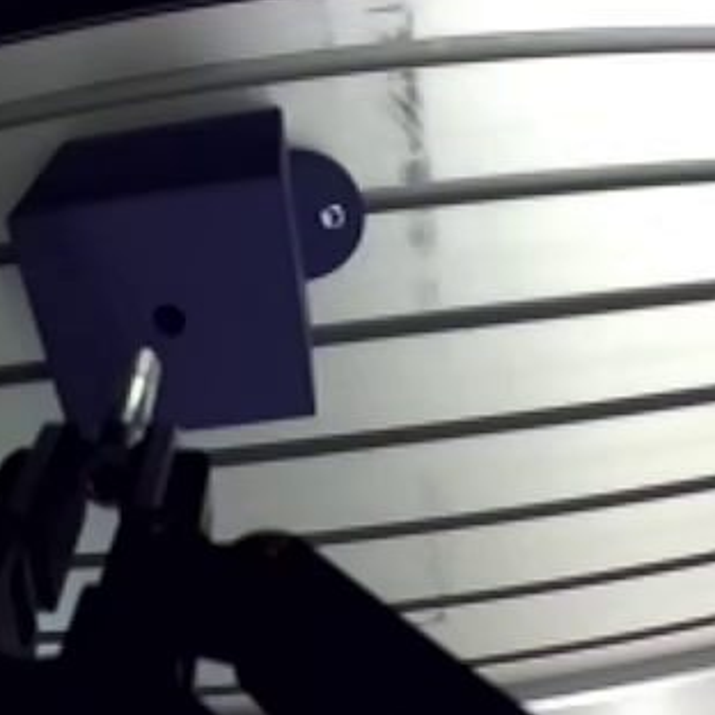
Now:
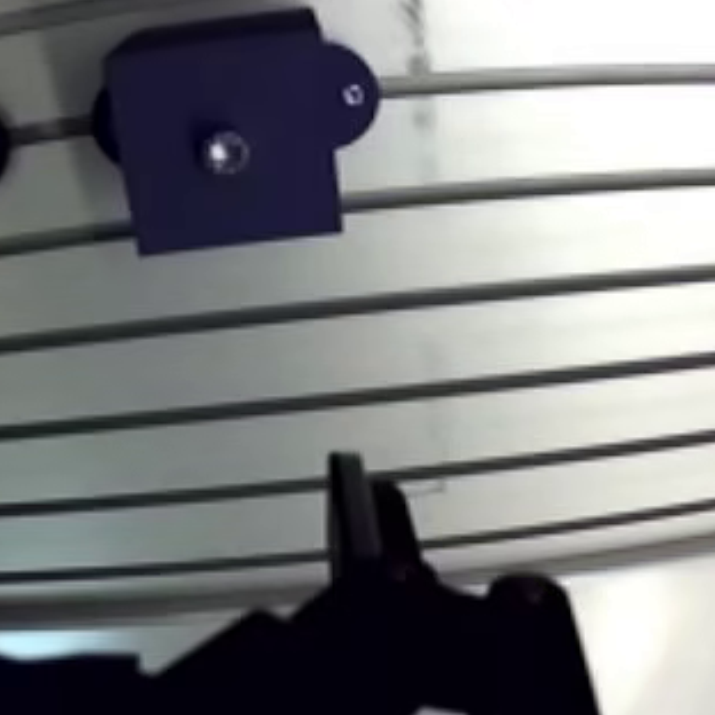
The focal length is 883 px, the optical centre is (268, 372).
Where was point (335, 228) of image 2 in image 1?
[307, 407]
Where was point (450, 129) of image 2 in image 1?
[453, 246]
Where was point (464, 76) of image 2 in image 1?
[470, 184]
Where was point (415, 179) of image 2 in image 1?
[411, 305]
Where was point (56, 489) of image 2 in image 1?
hidden
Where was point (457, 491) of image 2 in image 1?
[457, 619]
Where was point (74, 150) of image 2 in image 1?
[6, 278]
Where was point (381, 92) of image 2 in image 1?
[368, 207]
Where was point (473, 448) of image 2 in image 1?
[476, 579]
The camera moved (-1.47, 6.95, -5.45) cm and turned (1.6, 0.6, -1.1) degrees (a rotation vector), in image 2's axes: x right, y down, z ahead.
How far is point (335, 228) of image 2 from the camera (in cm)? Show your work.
In image 1: (307, 407)
Lens distortion: small
Without the rotation = (307, 407) rotated by (-1.6, -0.6, 1.1) degrees = (297, 432)
Shift in y = 432 − 228 = 204 px
Pixels from centre = 432 − 372 = 60 px
Depth = (focal length × move down − pixels from centre × move ahead) / shift = (883 × 6.95 − 60 × (-5.45)) / 204 = (6136.85 − (-327)) / 204 = 6463.85 / 204 = 31.7 cm
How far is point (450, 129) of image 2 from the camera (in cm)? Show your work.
In image 1: (453, 246)
Lens distortion: too large to triangulate
Estimated depth ≈ 36.1 cm
